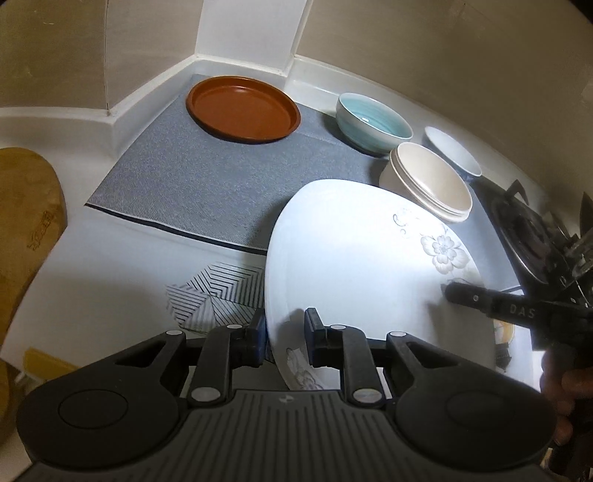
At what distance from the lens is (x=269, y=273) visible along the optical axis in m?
0.16

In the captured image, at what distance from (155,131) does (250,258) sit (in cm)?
18.9

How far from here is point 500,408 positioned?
0.142 ft

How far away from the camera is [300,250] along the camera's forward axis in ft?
0.64

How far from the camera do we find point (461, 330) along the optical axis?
0.20 metres

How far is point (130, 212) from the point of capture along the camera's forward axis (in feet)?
0.67

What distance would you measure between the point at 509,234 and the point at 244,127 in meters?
0.48

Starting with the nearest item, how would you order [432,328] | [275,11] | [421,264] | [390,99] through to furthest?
[432,328] < [421,264] < [275,11] < [390,99]

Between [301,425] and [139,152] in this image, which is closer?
[301,425]

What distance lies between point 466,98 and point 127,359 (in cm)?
70.8

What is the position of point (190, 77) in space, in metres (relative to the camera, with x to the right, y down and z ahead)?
(-0.149, -0.257, 0.338)

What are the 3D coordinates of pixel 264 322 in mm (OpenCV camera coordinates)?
(-12, 35, 128)

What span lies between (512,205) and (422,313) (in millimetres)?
349

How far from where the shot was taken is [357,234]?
0.23 metres

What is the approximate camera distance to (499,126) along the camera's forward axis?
1.612ft

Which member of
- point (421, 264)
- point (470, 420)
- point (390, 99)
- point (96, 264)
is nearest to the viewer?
point (470, 420)

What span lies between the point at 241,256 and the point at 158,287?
70 mm

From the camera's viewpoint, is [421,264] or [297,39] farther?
[297,39]

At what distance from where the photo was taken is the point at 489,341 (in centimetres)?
18.0

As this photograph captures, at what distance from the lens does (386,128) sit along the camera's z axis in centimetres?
39.3

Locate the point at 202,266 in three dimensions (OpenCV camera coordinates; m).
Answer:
(-0.064, 0.014, 0.199)

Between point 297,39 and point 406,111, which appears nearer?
point 297,39

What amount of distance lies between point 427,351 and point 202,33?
465 mm
